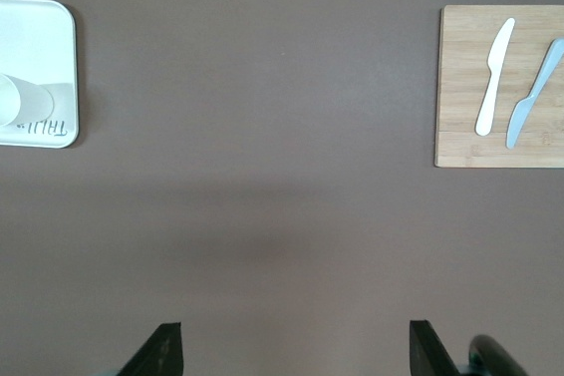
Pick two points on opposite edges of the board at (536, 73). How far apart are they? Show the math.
True size ~ 24.0 cm
Edge pixels: (536, 5), (536, 167)
Size in the image = 167 - 5 = 162 px
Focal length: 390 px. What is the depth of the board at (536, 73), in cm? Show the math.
Depth = focal length * true size / size in the image = 390 * 24.0 / 162 = 57.8 cm
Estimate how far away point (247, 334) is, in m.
0.654
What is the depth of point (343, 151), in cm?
60.8
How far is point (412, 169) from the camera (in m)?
0.611
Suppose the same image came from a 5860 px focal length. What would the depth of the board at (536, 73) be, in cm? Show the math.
Depth = focal length * true size / size in the image = 5860 * 24.0 / 162 = 868.1 cm
